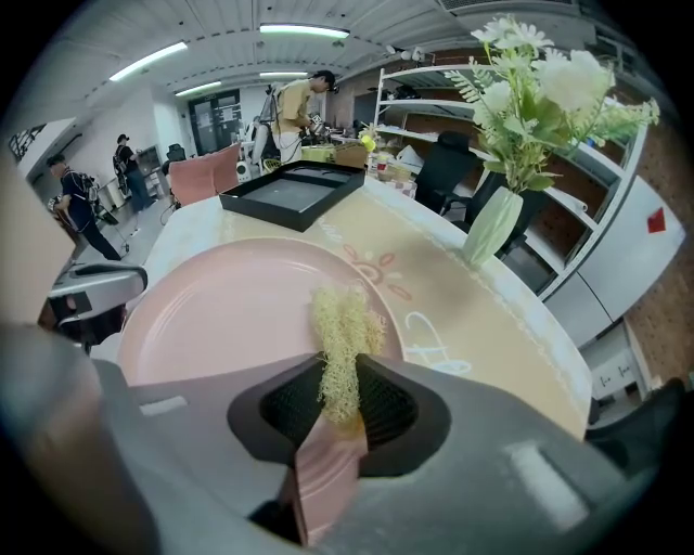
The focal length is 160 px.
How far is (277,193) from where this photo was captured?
344 millimetres

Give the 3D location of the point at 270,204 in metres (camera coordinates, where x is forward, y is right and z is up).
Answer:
(0.238, -0.116, 0.109)

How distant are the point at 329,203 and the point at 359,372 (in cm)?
28.4

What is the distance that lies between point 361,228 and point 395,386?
0.793 ft

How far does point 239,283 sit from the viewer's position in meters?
0.163

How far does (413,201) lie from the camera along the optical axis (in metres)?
0.384

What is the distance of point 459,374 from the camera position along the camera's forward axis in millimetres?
118

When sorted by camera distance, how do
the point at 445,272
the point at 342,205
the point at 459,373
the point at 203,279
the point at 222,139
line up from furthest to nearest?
the point at 222,139 → the point at 342,205 → the point at 445,272 → the point at 203,279 → the point at 459,373

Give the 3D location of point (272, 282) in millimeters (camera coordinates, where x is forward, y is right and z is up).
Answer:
(168, -76, -11)

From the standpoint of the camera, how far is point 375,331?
120mm

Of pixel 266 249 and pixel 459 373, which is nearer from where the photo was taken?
pixel 459 373

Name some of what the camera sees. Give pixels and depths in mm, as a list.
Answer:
- pink plate (222, 315): 137 mm

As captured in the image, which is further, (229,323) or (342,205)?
(342,205)

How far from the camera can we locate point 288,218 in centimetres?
24.0

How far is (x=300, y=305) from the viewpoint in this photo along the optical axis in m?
0.154

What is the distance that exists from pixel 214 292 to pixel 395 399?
7.56 inches

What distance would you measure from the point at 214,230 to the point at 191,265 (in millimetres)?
135

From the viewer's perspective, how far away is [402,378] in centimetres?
6.5
